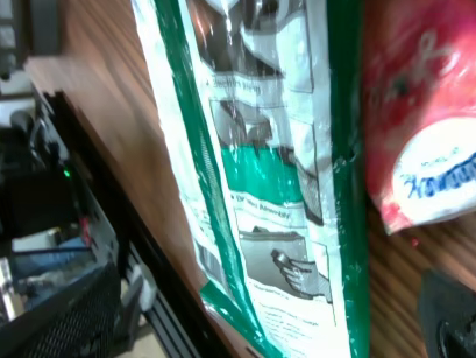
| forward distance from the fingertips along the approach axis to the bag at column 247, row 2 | 38 mm |
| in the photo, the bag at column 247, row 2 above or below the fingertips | above |
